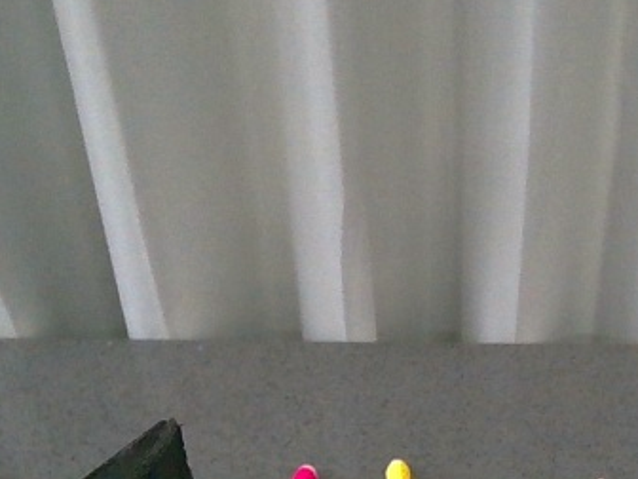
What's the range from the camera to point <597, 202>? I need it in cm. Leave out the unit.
60.0
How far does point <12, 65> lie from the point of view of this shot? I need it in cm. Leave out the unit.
62.4
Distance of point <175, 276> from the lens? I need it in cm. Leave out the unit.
65.6
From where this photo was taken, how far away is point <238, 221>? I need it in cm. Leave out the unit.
66.4
